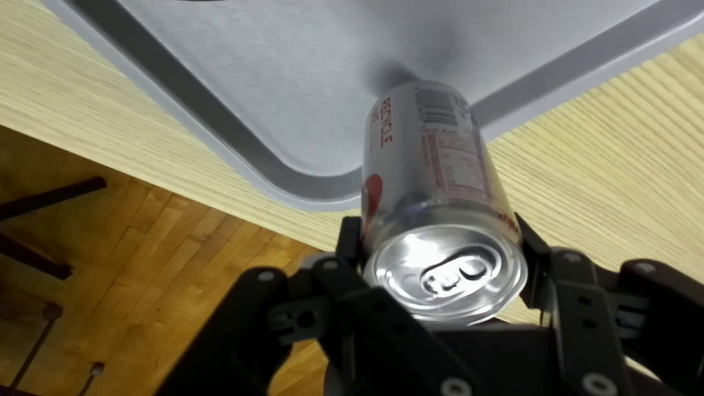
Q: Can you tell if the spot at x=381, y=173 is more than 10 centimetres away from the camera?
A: yes
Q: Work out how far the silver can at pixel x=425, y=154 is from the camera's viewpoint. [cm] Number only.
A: 15
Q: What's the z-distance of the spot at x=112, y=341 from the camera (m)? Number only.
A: 1.81
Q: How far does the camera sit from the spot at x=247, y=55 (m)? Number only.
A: 0.22
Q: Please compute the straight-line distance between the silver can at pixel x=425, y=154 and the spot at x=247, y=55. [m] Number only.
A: 0.13
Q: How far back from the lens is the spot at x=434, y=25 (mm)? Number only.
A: 212
